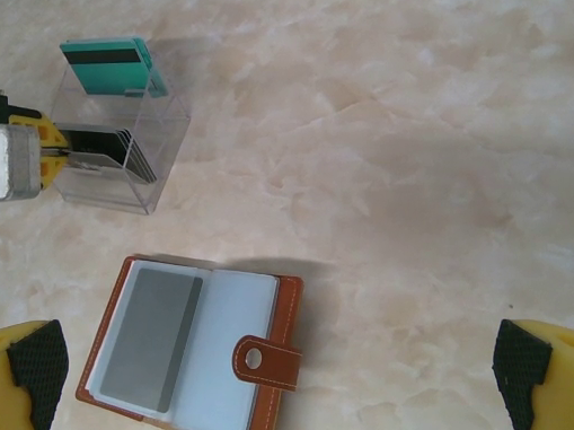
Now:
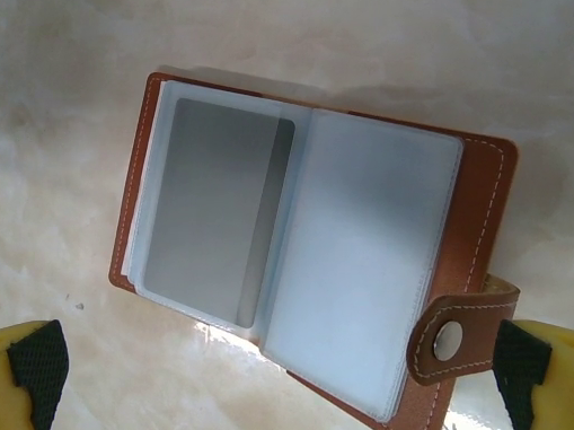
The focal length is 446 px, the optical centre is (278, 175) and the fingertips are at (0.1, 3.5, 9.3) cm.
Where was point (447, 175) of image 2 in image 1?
[270, 295]
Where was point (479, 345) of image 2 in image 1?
[279, 372]
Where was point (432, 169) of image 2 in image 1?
[264, 294]
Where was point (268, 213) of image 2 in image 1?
[184, 333]
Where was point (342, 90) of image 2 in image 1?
[231, 263]
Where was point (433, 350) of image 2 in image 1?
[245, 361]
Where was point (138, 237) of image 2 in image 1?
[101, 360]
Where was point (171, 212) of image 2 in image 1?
[126, 339]
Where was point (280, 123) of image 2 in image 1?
[195, 279]
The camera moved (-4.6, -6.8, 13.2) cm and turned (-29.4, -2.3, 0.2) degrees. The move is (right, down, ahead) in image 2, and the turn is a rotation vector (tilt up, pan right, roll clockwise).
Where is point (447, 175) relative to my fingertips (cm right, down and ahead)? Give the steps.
Match in image 1: (270, 295)
Lens distortion: small
Without the rotation = (270, 295) rotated by (29.4, 2.3, -0.2) degrees = (288, 61)
Disparity in x = 288 - 447 = -159 px
Pixels from centre = 288 - 278 = 10 px
Depth = (focal length * move right - pixels from centre * move ahead) / disparity = (446 * (-4.6) - 10 * 13.2) / (-159) = (-2051.6 - 132) / (-159) = -2183.6 / (-159) = 13.7 cm
Right of the camera = (x - centre x) * depth / focal length = (447 - 278) * 13.7 / 446 = 5.2 cm
Down from the camera = (y - centre y) * depth / focal length = (175 - 175) * 13.7 / 446 = 0.0 cm
Offset = (right, down, depth) - fingertips = (5.2, 0.0, 13.7) - (0.1, 3.5, 9.3) = (5.1, -3.5, 4.4) cm
Between the fingers? no
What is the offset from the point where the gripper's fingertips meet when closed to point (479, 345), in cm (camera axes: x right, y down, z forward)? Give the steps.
Match in image 1: (279, 372)
Lens distortion: small
Without the rotation = (279, 372) rotated by (29.4, 2.3, -0.2) degrees = (297, 132)
Disparity in y = 132 - 345 = -213 px
Pixels from centre = 132 - 175 = -43 px
Depth = (focal length * move down - pixels from centre * move ahead) / disparity = (446 * (-6.8) - (-43) * 13.2) / (-213) = (-3032.8 - (-567.6)) / (-213) = -2465.2 / (-213) = 11.6 cm
Right of the camera ~ 5.3 cm
Down from the camera ~ 4.5 cm
Offset = (right, down, depth) - fingertips = (5.3, 4.5, 11.6) - (0.1, 3.5, 9.3) = (5.2, 1.0, 2.3) cm
Between the fingers? no
